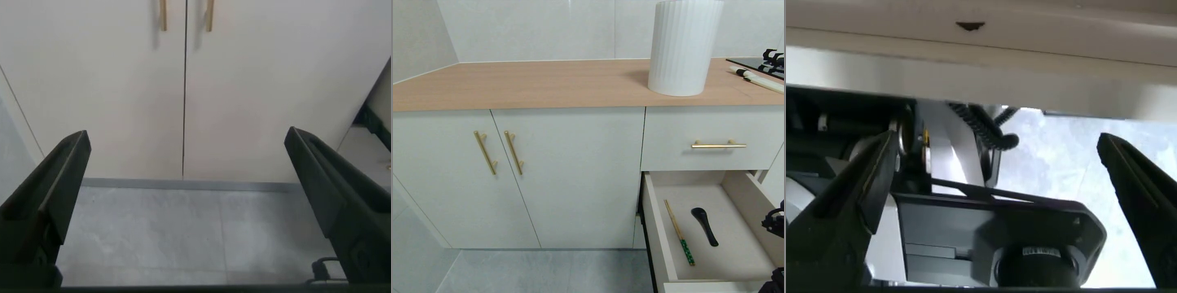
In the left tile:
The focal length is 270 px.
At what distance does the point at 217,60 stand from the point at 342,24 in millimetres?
237

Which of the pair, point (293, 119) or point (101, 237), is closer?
point (293, 119)

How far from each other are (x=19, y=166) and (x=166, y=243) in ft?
1.60

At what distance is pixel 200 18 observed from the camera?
0.50m

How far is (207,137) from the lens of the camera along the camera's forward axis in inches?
27.97

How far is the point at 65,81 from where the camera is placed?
579mm

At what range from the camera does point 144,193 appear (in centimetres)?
94.6

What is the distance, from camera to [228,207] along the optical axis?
3.030ft

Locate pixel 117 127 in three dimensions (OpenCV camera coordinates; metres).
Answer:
(-0.204, -0.050, 0.678)

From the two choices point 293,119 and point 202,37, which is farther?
point 293,119

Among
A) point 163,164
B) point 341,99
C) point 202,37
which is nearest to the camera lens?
point 202,37

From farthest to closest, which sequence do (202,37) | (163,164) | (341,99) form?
(163,164) → (341,99) → (202,37)

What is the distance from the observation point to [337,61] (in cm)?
57.3

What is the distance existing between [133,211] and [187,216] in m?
0.19

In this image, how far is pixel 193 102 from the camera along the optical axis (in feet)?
2.08

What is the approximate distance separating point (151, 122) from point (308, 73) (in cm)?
37.2

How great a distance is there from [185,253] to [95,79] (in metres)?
0.56

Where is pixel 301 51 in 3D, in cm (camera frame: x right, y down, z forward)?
(21.1, -19.0, 55.5)

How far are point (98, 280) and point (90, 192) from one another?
12.68 inches

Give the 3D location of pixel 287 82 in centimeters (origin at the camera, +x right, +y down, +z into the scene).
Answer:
(19.8, -14.0, 60.3)

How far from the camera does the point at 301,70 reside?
22.99 inches

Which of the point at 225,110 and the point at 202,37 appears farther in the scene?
the point at 225,110

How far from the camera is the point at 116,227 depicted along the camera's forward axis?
85.0 cm
